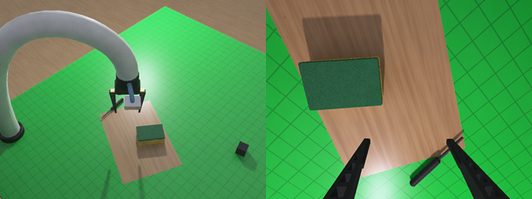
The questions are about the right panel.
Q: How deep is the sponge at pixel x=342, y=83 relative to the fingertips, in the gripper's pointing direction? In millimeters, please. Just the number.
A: 58
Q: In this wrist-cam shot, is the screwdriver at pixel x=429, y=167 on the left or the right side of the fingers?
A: right
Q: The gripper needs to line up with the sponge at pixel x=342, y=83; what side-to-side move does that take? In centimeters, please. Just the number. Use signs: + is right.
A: -7.8
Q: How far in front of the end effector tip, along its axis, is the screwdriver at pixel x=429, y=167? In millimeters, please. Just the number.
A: 83
